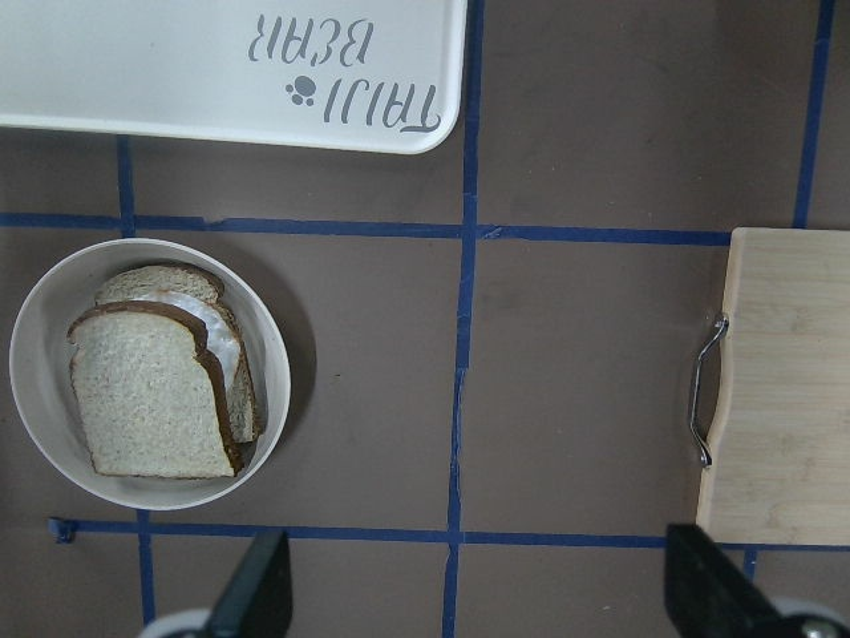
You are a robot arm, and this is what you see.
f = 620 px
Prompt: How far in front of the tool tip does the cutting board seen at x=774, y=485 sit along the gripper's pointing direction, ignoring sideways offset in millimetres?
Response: 294 millimeters

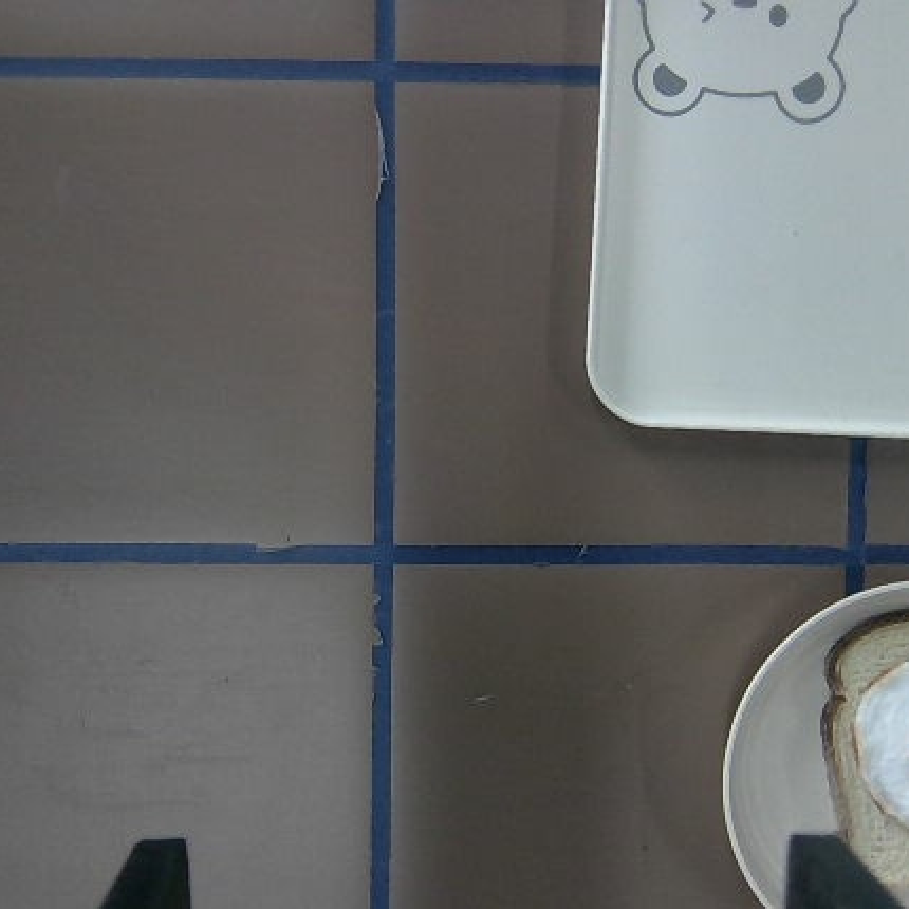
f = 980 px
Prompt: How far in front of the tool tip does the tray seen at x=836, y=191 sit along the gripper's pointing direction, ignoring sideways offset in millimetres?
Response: 349 millimeters

